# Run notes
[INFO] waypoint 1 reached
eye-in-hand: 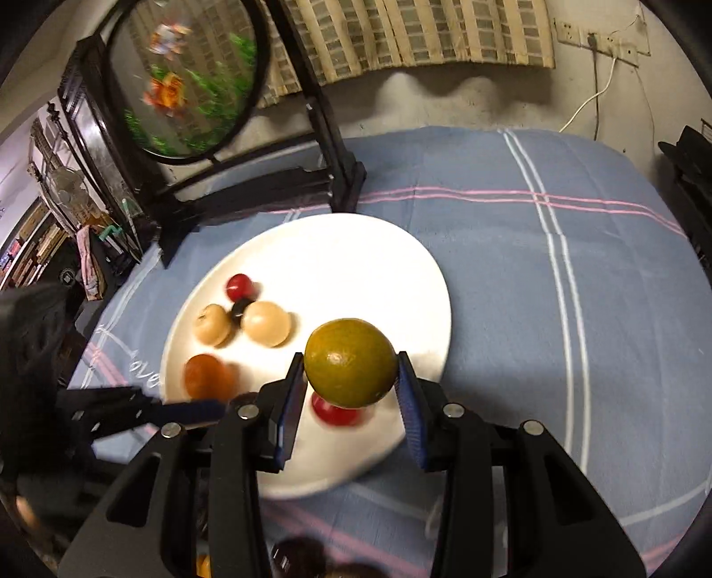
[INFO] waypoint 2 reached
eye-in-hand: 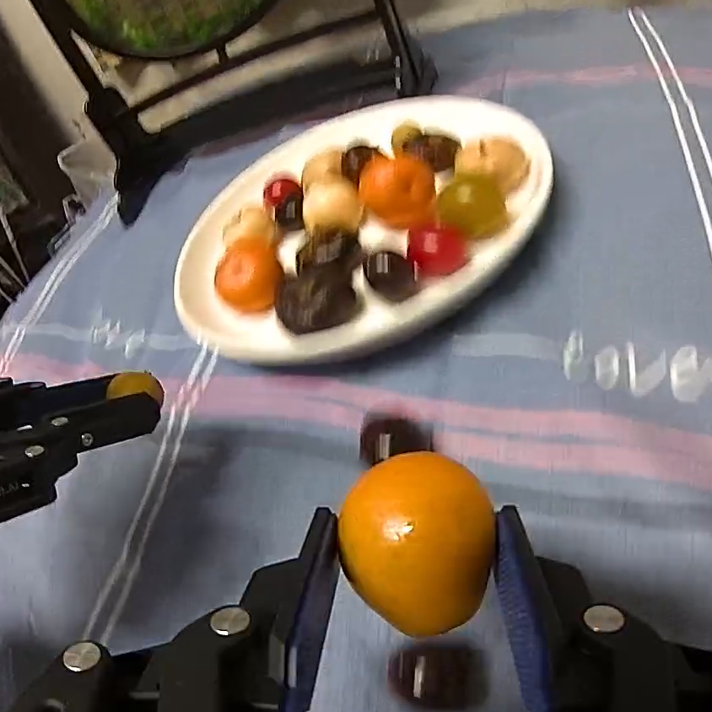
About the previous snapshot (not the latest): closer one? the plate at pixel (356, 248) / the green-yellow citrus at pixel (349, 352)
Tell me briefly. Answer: Closer: the green-yellow citrus
